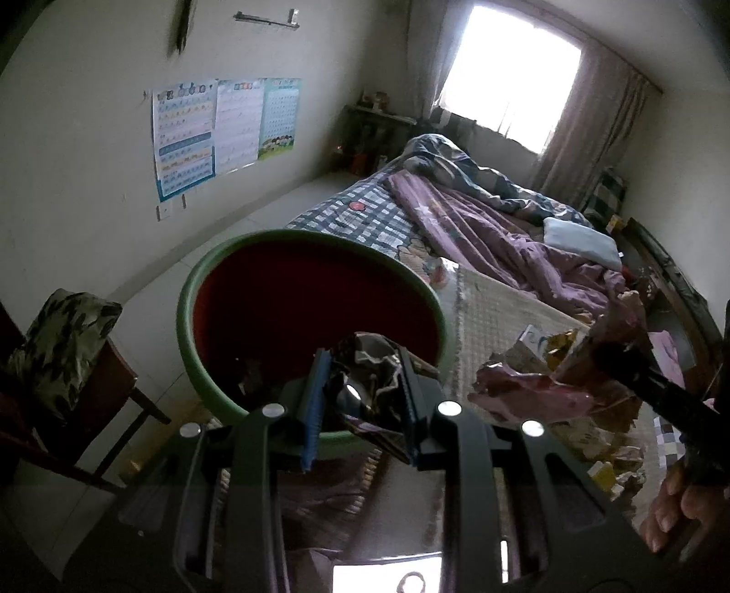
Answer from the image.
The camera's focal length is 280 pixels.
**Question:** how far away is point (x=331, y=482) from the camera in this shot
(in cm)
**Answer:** 18.5cm.

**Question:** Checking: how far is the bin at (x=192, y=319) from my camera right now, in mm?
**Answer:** 192mm.

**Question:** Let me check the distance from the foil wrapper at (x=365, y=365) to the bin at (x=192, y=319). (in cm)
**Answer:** 16.1cm.

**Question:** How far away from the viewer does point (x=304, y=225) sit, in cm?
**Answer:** 98.8cm.

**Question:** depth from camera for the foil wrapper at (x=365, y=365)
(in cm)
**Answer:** 10.6cm.

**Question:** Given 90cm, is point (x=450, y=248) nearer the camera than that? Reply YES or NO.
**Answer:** NO.

